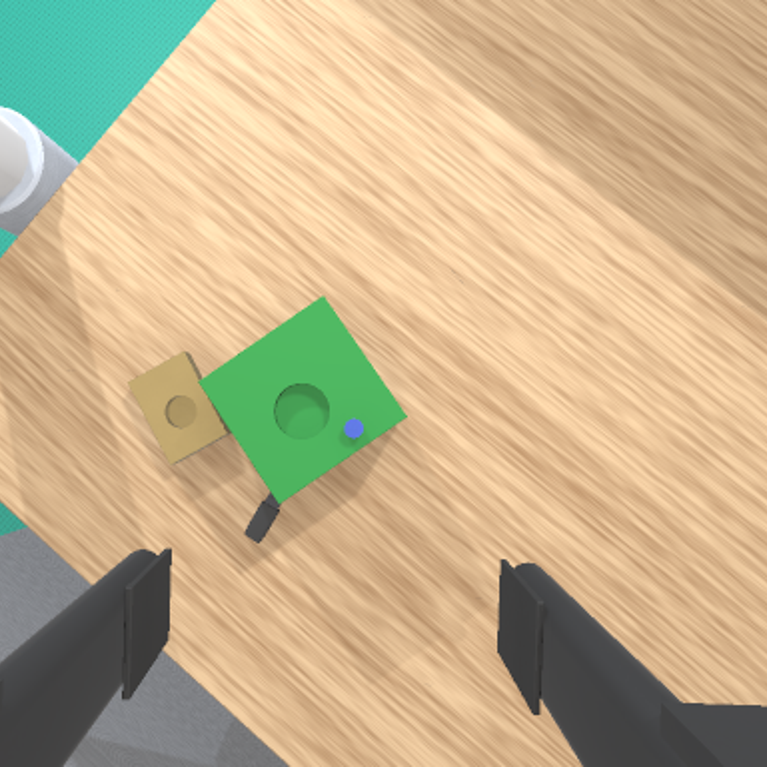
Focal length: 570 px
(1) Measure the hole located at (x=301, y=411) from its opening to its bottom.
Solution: about 7 mm
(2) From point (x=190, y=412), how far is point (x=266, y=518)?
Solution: about 102 mm
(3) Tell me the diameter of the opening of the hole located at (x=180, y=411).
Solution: about 26 mm
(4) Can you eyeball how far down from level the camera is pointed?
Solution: about 87 deg
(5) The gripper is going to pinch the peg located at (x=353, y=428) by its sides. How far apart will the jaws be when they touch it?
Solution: about 13 mm
